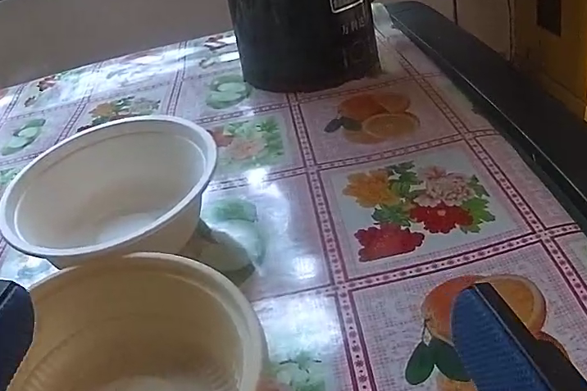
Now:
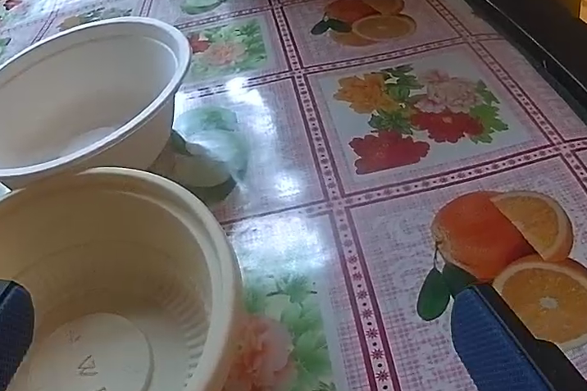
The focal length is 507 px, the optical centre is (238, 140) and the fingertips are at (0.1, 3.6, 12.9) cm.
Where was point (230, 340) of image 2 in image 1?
out of view
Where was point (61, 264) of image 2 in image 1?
[103, 332]
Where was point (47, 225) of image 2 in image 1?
[91, 300]
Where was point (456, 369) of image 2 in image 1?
out of view
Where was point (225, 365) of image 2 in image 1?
out of view
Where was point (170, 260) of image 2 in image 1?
[202, 331]
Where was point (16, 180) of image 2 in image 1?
[63, 260]
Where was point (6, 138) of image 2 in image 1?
[49, 219]
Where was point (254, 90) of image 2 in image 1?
[273, 184]
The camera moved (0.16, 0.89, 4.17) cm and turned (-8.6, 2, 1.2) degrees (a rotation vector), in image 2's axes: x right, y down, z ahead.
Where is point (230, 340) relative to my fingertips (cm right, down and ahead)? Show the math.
Match in image 1: out of view, so can't triangulate
Estimated depth ≈ 13.9 cm
Right of the camera ≈ -0.2 cm
Down from the camera ≈ 5.8 cm
From the fingertips = (right, down, depth) - fingertips = (-0.2, 5.8, 13.9) - (0.1, 3.6, 12.9) = (-0.3, 2.2, 1.0) cm
Between the fingers? no
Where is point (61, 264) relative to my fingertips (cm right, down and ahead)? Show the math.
Match in image 1: (103, 332)
Lens distortion: large, but it mostly cancels out here
Corrected for the turn = (103, 332) rotated by (8.6, -2, -1.2) degrees = (93, 253)
Shift in x = 93 - 61 = 32 px
Pixels from centre = 93 - 238 = -145 px
Depth = (focal length × move right - pixels from centre × move ahead) / shift = (507 × 0.16 - (-145) × 4.17) / 32 = (81.12 - (-604.65)) / 32 = 685.77 / 32 = 21.4 cm
Right of the camera ≈ -8.0 cm
Down from the camera ≈ 5.6 cm
From the fingertips = (right, down, depth) - fingertips = (-8.0, 5.6, 21.4) - (0.1, 3.6, 12.9) = (-8.1, 2.0, 8.5) cm
Between the fingers? no
